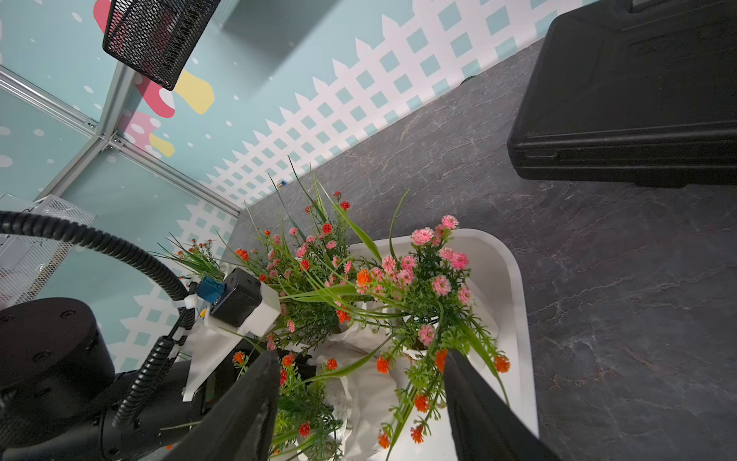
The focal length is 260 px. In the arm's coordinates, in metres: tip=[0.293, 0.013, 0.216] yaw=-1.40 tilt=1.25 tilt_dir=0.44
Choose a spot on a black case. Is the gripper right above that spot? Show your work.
Black case: pixel (628, 111)
Spot straight below the gripper: (512, 420)
Offset right in the picture ~ 0.169 m
Offset up in the picture ~ 0.182 m
Picture right, in the arm's axes = (cos(yaw), sin(yaw)) = (cos(-1.40), sin(-1.40)) = (0.170, -0.985)
Picture up, in the arm's axes = (-sin(yaw), cos(yaw)) = (0.985, 0.170)
Move = offset right * picture right + offset up * picture up = 0.169 * (0.170, -0.985) + 0.182 * (0.985, 0.170) = (0.208, -0.136) m
Target = tip + move = (0.293, 0.013) + (0.208, -0.136) = (0.501, -0.123) m
Distance to move = sqrt(0.208**2 + (-0.136)**2) = 0.249 m
Lined up (within 0.02 m)? 0.249 >= 0.02, so no
